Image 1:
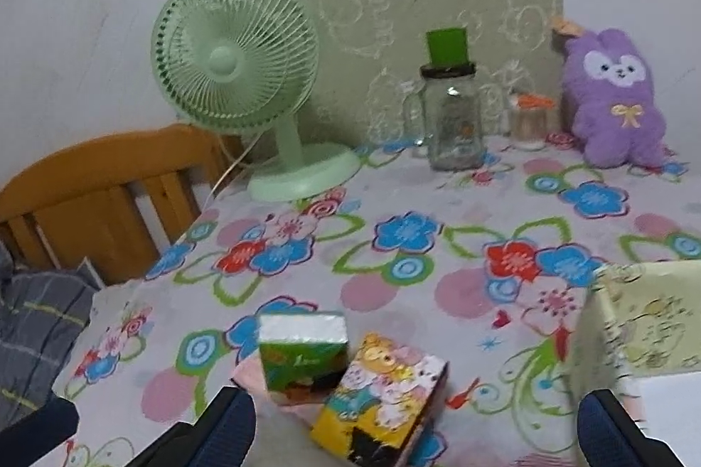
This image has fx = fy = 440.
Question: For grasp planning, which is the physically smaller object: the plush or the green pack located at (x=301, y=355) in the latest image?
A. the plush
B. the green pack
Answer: B

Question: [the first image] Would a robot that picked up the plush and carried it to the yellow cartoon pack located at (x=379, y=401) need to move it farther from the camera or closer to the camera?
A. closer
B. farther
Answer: A

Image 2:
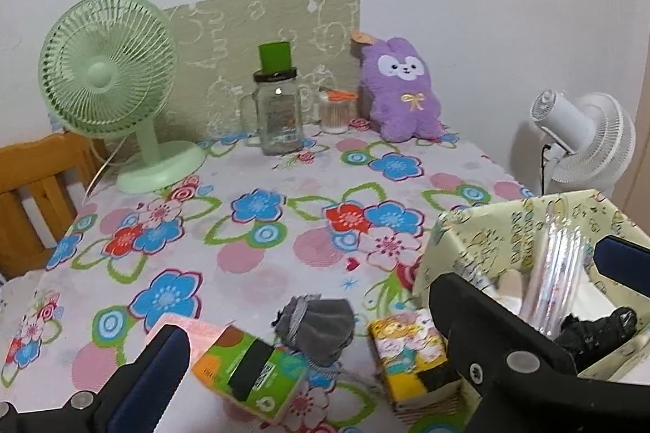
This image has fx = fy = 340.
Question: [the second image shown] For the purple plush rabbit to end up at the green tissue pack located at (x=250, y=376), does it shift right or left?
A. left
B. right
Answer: A

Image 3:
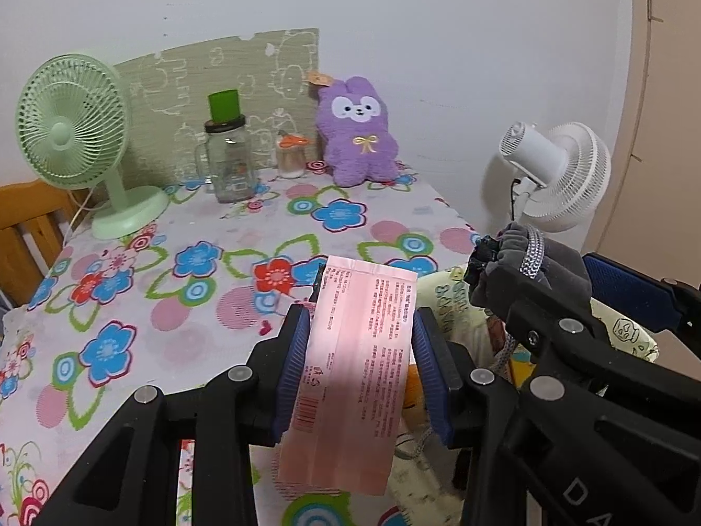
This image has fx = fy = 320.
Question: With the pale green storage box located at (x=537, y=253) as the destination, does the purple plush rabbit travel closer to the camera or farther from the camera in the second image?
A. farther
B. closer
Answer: B

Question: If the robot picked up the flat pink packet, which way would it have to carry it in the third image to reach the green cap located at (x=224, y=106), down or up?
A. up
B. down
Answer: A

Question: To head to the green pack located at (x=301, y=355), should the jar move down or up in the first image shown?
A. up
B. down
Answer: B

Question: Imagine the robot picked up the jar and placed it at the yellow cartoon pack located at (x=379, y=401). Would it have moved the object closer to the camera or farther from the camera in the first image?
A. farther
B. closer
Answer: B

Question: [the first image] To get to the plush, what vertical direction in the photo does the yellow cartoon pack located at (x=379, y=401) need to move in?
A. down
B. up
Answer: B

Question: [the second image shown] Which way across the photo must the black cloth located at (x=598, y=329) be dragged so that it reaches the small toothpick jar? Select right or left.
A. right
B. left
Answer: B

